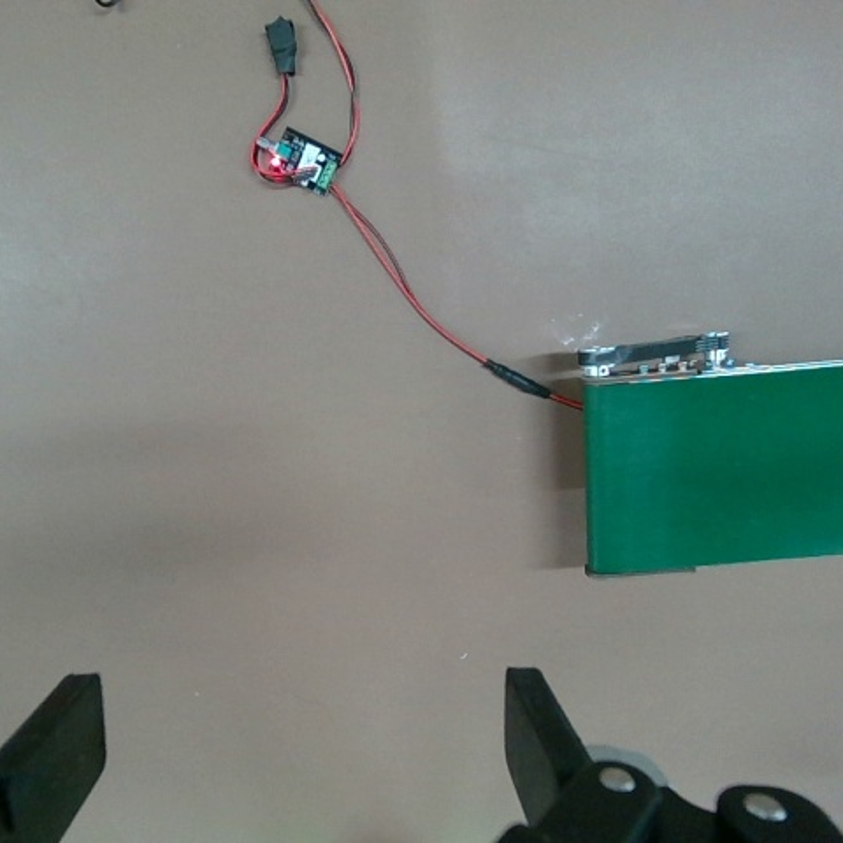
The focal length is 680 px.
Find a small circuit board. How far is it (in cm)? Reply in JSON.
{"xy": [301, 153], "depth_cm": 52.7}
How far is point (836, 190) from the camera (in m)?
0.532
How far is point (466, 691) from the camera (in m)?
0.624
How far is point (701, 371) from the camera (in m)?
0.506
